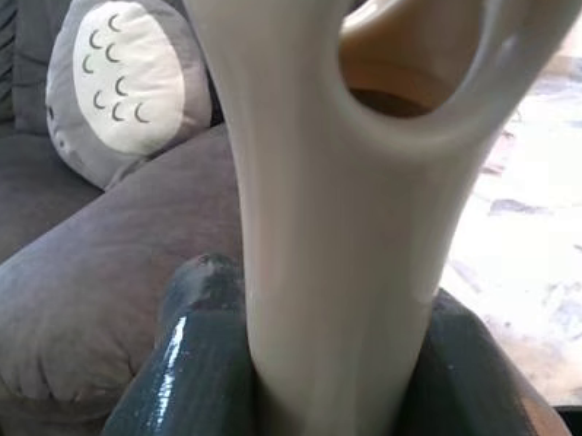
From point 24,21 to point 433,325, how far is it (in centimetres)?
123.6

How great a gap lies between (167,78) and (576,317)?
3.160 ft

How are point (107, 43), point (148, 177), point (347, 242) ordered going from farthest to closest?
point (107, 43)
point (148, 177)
point (347, 242)

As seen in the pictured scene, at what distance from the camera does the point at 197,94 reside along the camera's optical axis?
0.852m

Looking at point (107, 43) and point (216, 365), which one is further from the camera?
point (107, 43)

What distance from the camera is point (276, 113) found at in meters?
0.065

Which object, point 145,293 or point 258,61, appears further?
point 145,293

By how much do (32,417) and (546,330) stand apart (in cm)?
104.1

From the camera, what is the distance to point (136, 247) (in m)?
0.557

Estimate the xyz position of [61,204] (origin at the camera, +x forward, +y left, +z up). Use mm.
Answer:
(828, 325, 18)

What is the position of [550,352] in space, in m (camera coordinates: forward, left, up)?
(1.156, -0.507, -0.263)

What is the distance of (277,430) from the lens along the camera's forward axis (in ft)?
0.238

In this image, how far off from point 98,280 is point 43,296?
0.159ft

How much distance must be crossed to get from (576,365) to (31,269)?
1004 mm

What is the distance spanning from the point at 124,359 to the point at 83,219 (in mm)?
216

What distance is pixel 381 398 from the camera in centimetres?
6.9

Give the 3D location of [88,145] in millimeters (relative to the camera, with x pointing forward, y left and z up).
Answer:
(862, 298, 106)

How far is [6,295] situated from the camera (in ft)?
1.704

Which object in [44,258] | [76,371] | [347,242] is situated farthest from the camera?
[44,258]

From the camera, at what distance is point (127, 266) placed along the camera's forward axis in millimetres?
530

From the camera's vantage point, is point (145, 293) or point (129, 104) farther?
point (129, 104)

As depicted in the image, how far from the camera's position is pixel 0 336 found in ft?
1.593

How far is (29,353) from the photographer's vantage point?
1.529 ft
